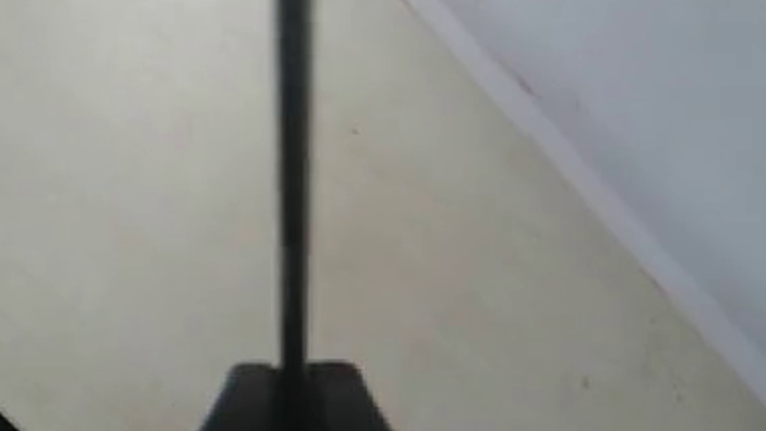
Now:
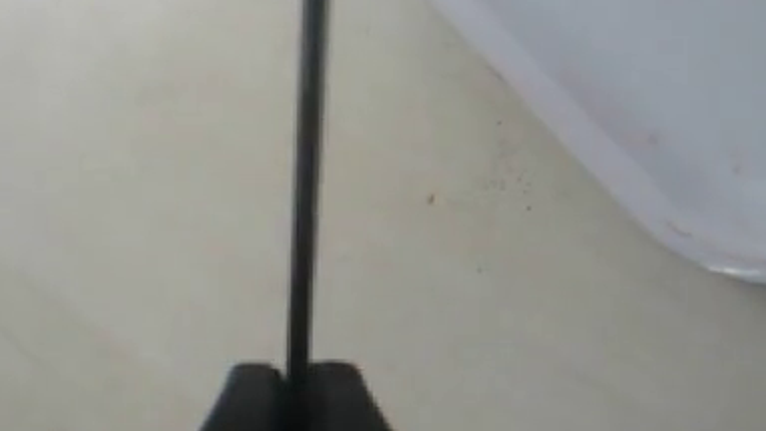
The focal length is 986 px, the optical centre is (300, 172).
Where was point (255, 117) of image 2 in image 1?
[426, 296]
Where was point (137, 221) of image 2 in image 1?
hidden
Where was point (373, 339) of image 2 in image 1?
out of view
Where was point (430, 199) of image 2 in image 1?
[586, 384]
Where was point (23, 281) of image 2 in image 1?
hidden
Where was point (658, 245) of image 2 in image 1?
out of view
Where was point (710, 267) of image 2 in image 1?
out of view
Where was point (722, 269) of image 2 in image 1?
out of view
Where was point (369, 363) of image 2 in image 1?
out of view
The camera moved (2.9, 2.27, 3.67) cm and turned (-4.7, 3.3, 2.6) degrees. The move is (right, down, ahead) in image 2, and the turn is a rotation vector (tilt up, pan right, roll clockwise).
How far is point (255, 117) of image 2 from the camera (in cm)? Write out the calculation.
Same point in image 1: (426, 296)
Lens distortion: small
Without the rotation = (426, 296) rotated by (4.7, -3.3, -2.6) degrees = (372, 210)
Parallax in x = 372 - 255 = 117 px
Pixels from centre = 372 - 300 = 72 px
Depth = (focal length * move right - pixels from centre * move ahead) / parallax = (986 * 2.9 - 72 * 3.67) / 117 = (2859.4 - 264.24) / 117 = 2595.16 / 117 = 22.2 cm
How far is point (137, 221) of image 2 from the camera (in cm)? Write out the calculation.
Same point in image 1: hidden, so can't triangulate
Estimated depth ≈ 23.7 cm
